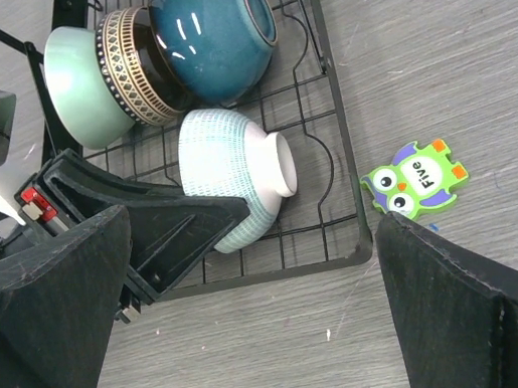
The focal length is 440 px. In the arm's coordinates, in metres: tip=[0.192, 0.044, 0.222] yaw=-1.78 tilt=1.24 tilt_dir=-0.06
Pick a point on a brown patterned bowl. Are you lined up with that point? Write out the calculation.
Brown patterned bowl: at (152, 97)
Where the gripper would land, going straight down: (370, 276)
Offset right in the picture: about -0.153 m
Offset up in the picture: about 0.145 m
Picture right, in the arm's axes = (cos(yaw), sin(yaw)) = (cos(-1.78), sin(-1.78)) = (-0.208, -0.978)
Picture up, in the arm's axes = (-sin(yaw), cos(yaw)) = (0.978, -0.208)
Move = offset right * picture right + offset up * picture up = -0.153 * (-0.208, -0.978) + 0.145 * (0.978, -0.208) = (0.174, 0.119) m
Target = tip + move = (0.192, 0.044) + (0.174, 0.119) = (0.366, 0.163) m
Distance to move = sqrt(0.174^2 + 0.119^2) = 0.211 m
Lined up (within 0.02 m)? 0.211 >= 0.02, so no
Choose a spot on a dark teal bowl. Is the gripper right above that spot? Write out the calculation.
Dark teal bowl: at (208, 6)
Where the gripper would land, going straight down: (370, 276)
Offset right in the picture: about -0.080 m
Offset up in the picture: about 0.188 m
Picture right, in the arm's axes = (cos(yaw), sin(yaw)) = (cos(-1.78), sin(-1.78)) = (-0.208, -0.978)
Picture up, in the arm's axes = (-sin(yaw), cos(yaw)) = (0.978, -0.208)
Move = offset right * picture right + offset up * picture up = -0.080 * (-0.208, -0.978) + 0.188 * (0.978, -0.208) = (0.201, 0.039) m
Target = tip + move = (0.192, 0.044) + (0.201, 0.039) = (0.393, 0.083) m
Distance to move = sqrt(0.201^2 + 0.039^2) = 0.205 m
Lined up (within 0.02 m)? 0.205 >= 0.02, so no
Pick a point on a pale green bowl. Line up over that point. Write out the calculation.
Pale green bowl: at (96, 122)
Where the gripper would land, going straight down: (370, 276)
Offset right in the picture: about -0.214 m
Offset up in the picture: about 0.135 m
Picture right, in the arm's axes = (cos(yaw), sin(yaw)) = (cos(-1.78), sin(-1.78)) = (-0.208, -0.978)
Picture up, in the arm's axes = (-sin(yaw), cos(yaw)) = (0.978, -0.208)
Move = offset right * picture right + offset up * picture up = -0.214 * (-0.208, -0.978) + 0.135 * (0.978, -0.208) = (0.177, 0.181) m
Target = tip + move = (0.192, 0.044) + (0.177, 0.181) = (0.369, 0.225) m
Distance to move = sqrt(0.177^2 + 0.181^2) = 0.253 m
Lined up before the move (within 0.02 m)? 0.253 >= 0.02, so no
